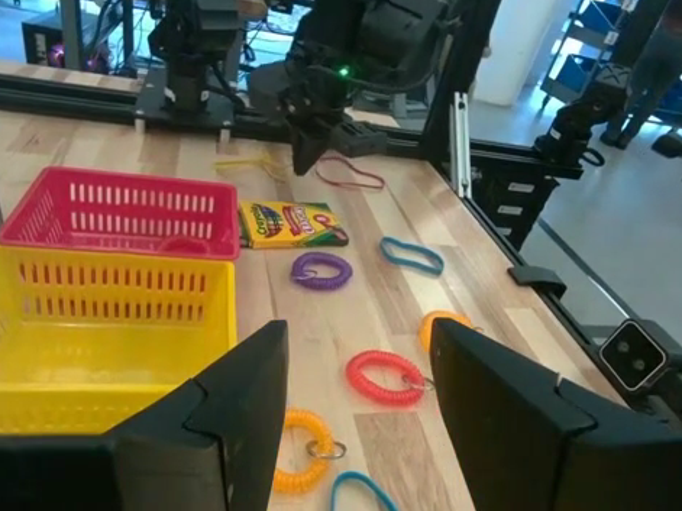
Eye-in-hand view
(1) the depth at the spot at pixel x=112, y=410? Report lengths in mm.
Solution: Around 221 millimetres.
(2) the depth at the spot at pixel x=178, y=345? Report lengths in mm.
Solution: Around 321 millimetres.
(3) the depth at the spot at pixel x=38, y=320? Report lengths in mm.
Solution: Around 306 millimetres.
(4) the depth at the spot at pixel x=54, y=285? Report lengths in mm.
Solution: Around 298 millimetres.
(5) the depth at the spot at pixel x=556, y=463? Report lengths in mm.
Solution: Around 61 millimetres.
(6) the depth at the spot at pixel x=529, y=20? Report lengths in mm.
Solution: Around 3567 millimetres.
